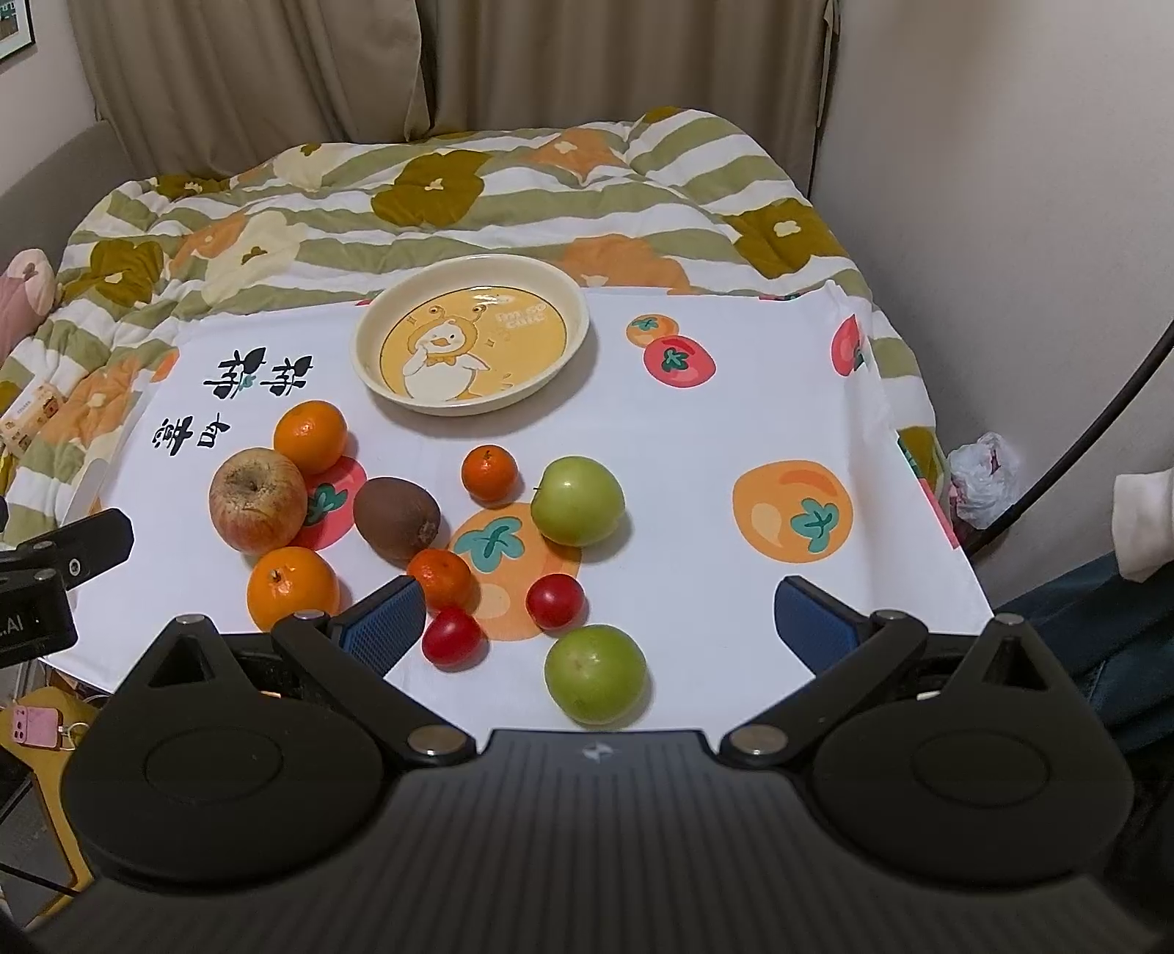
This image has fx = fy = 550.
Q: After a horizontal flip of the picture, would the green apple @ column 577, row 508 sit further to the left or right than the wrinkled red apple @ column 258, row 488?
A: Left.
Q: Is pulling the wrinkled red apple @ column 258, row 488 to the right in the photo a way to move it away from the green apple @ column 577, row 508?
A: No.
